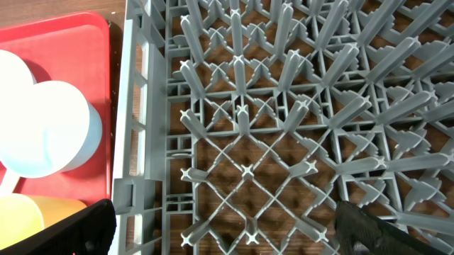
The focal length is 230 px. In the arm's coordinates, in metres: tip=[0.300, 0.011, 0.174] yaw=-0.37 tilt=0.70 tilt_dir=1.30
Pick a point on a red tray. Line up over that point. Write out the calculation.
Red tray: at (60, 43)
Going straight down, the gripper lands at: (237, 197)
Gap right in the image ≈ -0.278 m
Gap up in the image ≈ 0.228 m
Image right, in the arm's axes = (cos(yaw), sin(yaw)) = (cos(-0.37), sin(-0.37)) = (0.932, -0.362)
Image up, in the arm's axes = (-sin(yaw), cos(yaw)) = (0.362, 0.932)
Move = gap right × image right + gap up × image up = -0.278 × (0.932, -0.362) + 0.228 × (0.362, 0.932) = (-0.177, 0.313) m
Target = tip + move = (0.300, 0.011) + (-0.177, 0.313) = (0.123, 0.324) m
Distance to move = √((-0.177)² + 0.313²) = 0.360 m
Lined up before the move (within 0.02 m)? 0.360 ≥ 0.02, so no
